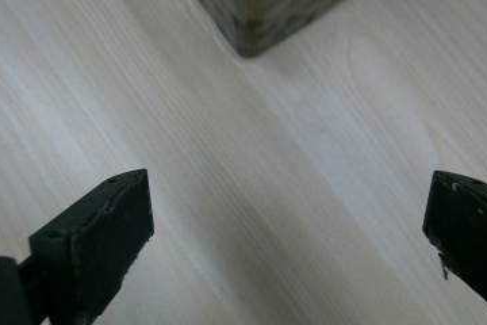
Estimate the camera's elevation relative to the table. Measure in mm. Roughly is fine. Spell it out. one hundred fifty-six millimetres
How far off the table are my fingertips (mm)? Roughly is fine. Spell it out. forty-five millimetres
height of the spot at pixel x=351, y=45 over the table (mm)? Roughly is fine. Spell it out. zero millimetres
